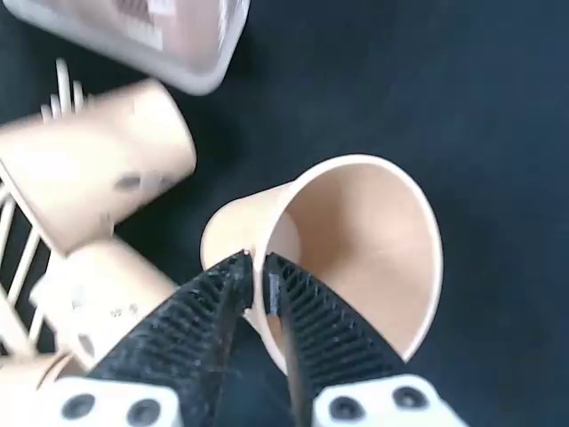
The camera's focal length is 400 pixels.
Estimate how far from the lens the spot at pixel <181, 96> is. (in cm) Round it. 27cm
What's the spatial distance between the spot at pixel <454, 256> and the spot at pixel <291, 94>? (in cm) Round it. 17cm
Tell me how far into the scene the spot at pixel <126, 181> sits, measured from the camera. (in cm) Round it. 22cm
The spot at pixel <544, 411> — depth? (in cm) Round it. 31cm
